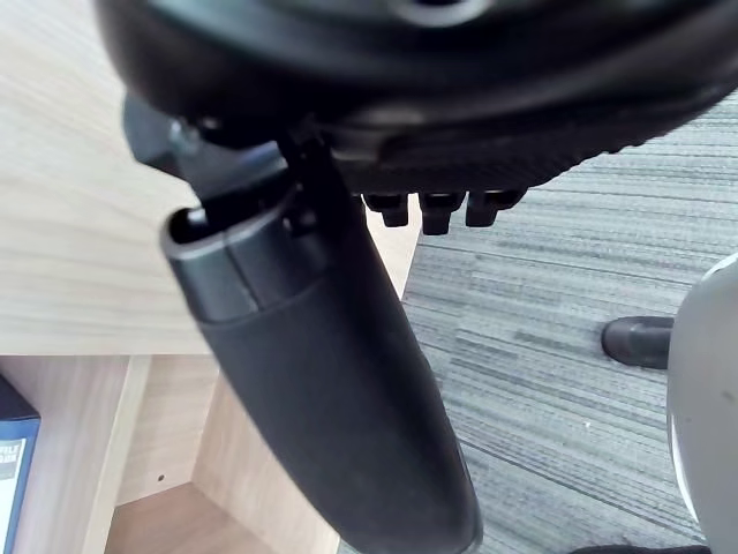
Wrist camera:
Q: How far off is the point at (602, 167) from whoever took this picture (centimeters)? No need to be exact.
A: 55 cm
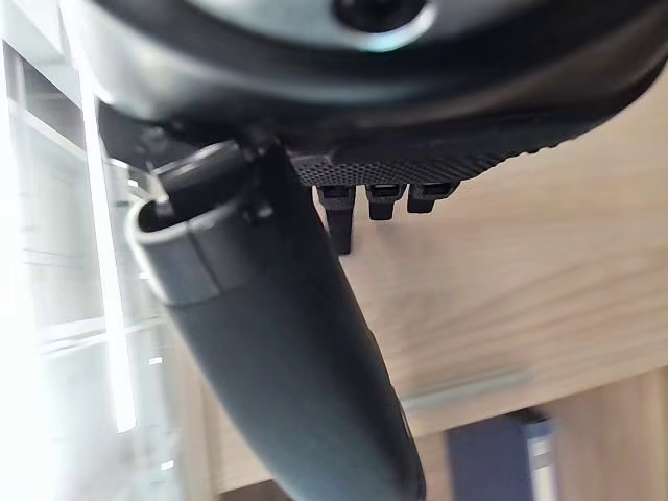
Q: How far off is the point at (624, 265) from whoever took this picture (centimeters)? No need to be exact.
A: 25 cm
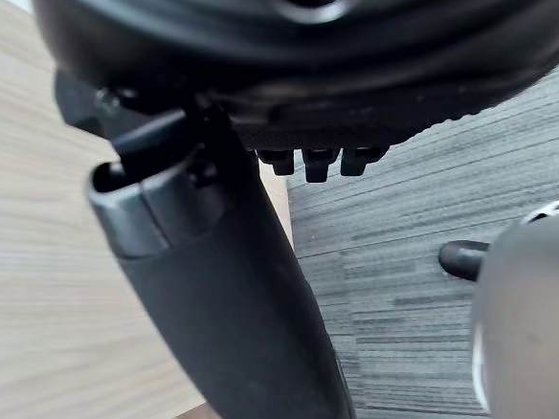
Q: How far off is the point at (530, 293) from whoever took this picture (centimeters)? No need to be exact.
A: 14 cm
